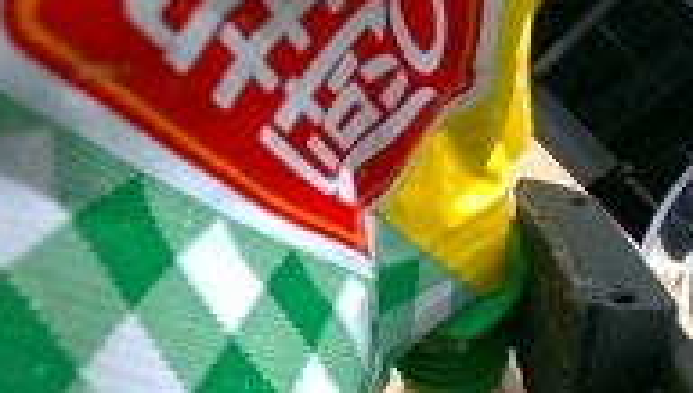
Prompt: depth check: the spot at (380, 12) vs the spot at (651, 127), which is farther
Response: spot at (651, 127)

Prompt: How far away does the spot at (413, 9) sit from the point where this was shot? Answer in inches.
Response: 3

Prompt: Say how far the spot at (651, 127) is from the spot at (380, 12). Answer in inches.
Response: 82

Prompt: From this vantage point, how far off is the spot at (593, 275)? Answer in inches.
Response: 3

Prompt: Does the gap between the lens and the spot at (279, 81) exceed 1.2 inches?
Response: Yes.

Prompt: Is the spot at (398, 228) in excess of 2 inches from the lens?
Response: Yes.

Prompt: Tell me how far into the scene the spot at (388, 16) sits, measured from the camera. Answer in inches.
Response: 3

